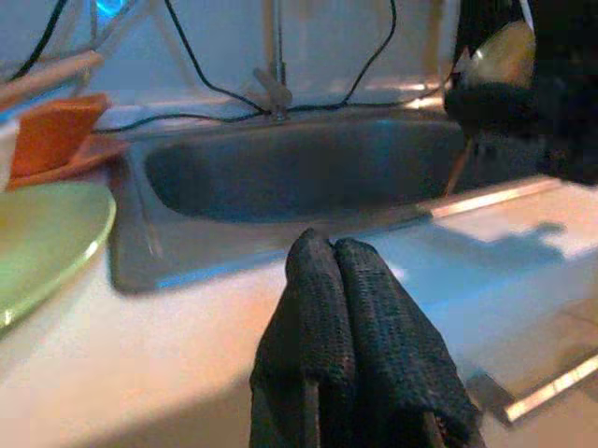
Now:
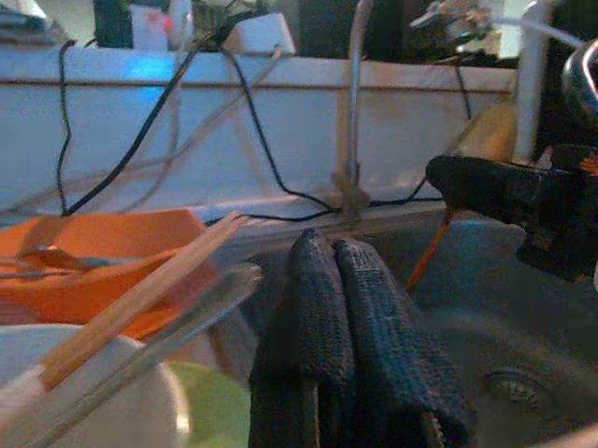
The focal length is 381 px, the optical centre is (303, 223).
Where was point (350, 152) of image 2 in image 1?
[277, 52]
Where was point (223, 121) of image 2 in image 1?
[142, 14]
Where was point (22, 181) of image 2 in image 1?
out of view
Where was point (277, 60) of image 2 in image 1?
out of view
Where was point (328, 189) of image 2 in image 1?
[257, 90]
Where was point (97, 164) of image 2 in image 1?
[13, 52]
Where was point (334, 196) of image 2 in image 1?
[264, 97]
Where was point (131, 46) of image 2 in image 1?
out of view
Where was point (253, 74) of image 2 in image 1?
out of view
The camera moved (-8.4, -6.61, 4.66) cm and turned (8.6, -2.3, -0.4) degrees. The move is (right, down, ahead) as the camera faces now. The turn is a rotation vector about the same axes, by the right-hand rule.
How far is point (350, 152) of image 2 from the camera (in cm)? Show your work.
Match in image 1: (277, 52)
Lens distortion: small
Without the rotation = (277, 52) rotated by (-8.6, 2.3, 0.4) degrees = (294, 117)
Parallax in x = 294 - 350 = -56 px
Pixels from centre = 294 - 303 = -9 px
Depth = (focal length · move right - pixels from centre · move ahead) / parallax = (381 · (-8.4) - (-9) · 4.66) / (-56) = (-3200.4 - (-41.94)) / (-56) = -3158.46 / (-56) = 56.4 cm
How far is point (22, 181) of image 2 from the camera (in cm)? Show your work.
Match in image 1: out of view, so can't triangulate
Depth ≈ 41.4 cm
